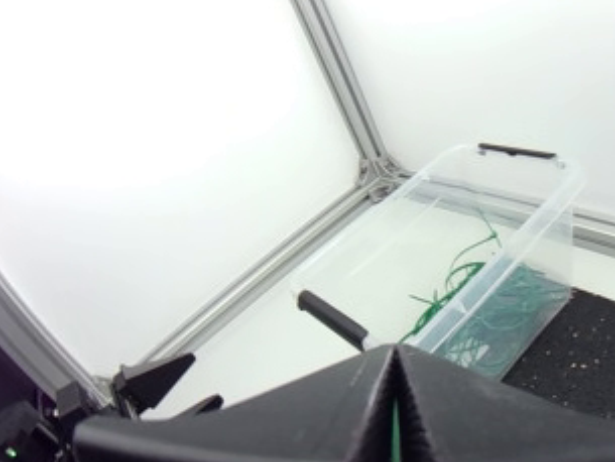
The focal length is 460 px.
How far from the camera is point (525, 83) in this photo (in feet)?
1.74

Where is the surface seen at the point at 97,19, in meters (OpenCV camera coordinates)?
(-0.352, -0.330, 0.627)

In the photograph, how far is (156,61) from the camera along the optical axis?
694mm

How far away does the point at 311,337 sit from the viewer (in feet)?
2.24

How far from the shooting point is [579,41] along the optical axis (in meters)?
0.42

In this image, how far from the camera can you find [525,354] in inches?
18.08

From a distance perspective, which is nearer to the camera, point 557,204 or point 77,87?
point 557,204

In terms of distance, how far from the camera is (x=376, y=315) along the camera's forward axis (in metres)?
0.53

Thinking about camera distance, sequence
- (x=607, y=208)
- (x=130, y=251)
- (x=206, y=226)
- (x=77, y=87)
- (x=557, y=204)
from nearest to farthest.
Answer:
(x=557, y=204), (x=607, y=208), (x=77, y=87), (x=130, y=251), (x=206, y=226)

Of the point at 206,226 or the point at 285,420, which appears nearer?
the point at 285,420

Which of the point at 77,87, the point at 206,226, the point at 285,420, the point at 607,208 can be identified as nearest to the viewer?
the point at 285,420

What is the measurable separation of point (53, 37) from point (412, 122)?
637 mm

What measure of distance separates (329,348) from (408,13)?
51.1 centimetres

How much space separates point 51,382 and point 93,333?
4.79 inches

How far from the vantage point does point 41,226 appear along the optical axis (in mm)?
667

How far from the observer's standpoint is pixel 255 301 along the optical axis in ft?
2.74

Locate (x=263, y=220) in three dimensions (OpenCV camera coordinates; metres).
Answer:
(-0.084, -0.019, 0.860)

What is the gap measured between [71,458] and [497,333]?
426mm

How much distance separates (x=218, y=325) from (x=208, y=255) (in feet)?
0.42

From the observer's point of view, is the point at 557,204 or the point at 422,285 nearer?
the point at 557,204

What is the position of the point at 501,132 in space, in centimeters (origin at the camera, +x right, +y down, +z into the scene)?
(28.1, -14.8, 62.2)

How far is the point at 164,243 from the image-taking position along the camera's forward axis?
0.78 meters

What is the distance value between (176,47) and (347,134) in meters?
0.38
